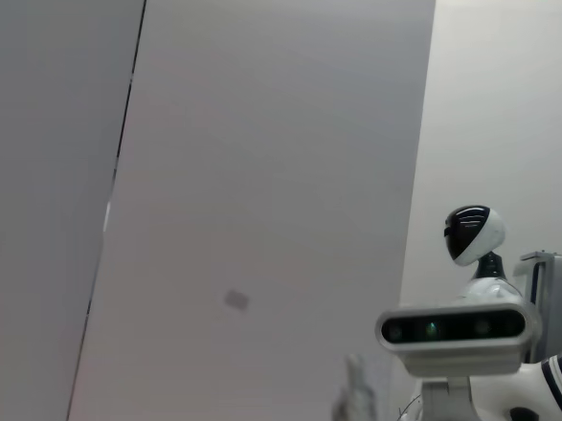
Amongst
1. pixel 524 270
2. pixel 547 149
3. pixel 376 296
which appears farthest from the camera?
pixel 547 149

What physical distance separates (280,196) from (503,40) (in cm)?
246.4

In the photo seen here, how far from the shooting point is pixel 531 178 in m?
2.69

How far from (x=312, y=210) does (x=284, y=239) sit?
0.05m

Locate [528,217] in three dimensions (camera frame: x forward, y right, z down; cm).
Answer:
(266.2, 110.6, 3.3)

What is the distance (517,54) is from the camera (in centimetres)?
281.8

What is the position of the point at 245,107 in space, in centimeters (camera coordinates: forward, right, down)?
(79.8, -4.8, -14.1)

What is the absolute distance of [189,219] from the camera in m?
0.78

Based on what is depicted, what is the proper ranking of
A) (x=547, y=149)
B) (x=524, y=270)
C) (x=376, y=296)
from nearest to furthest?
(x=376, y=296)
(x=524, y=270)
(x=547, y=149)

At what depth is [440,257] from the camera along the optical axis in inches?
103.58

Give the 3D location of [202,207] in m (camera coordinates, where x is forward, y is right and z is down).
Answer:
(0.784, -0.106, -0.005)

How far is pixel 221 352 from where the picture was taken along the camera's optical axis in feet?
2.46

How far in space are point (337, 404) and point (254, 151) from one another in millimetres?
342

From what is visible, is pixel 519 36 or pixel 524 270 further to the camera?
pixel 519 36

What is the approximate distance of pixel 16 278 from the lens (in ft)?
2.05

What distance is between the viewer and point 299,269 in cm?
75.6

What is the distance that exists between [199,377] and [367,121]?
0.40m

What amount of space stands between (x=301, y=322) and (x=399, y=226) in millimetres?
176

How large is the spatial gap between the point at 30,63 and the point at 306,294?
0.42m

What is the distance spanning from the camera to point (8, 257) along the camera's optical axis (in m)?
0.61

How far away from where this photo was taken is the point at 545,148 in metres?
2.70

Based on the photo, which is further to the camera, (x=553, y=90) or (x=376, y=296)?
(x=553, y=90)

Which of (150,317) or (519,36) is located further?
(519,36)
